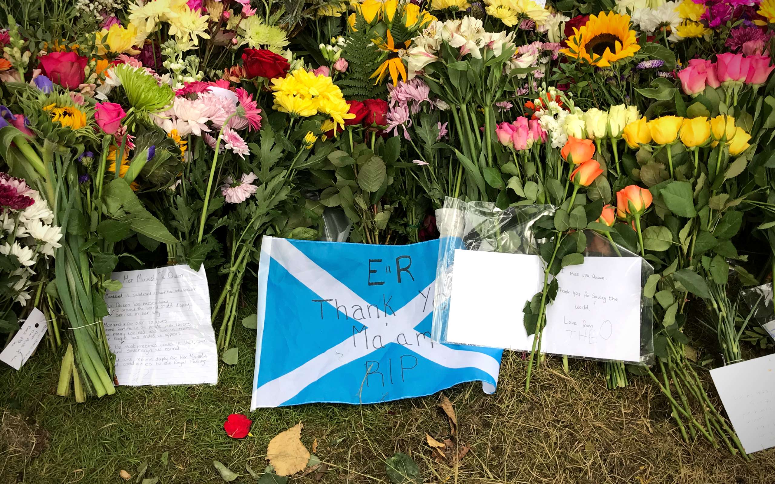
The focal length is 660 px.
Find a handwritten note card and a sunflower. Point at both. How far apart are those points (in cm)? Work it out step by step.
Handwritten note card: at (570, 316), depth ≈ 117.8 cm
Sunflower: at (603, 40), depth ≈ 125.2 cm
Offset in the image plane ≈ 52.2 cm
Depth offset = 125.2 - 117.8 = 7.4 cm
Total distance = sqrt(offset in the image plane^2 + depth offset^2) = sqrt(52.2^2 + 7.4^2) = 52.7 cm
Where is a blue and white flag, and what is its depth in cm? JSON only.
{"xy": [353, 325], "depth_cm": 125.9}
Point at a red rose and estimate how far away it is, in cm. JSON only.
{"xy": [64, 68], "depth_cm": 110.6}
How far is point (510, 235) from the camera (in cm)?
121.0
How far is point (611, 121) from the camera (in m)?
1.13
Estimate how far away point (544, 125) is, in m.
1.17
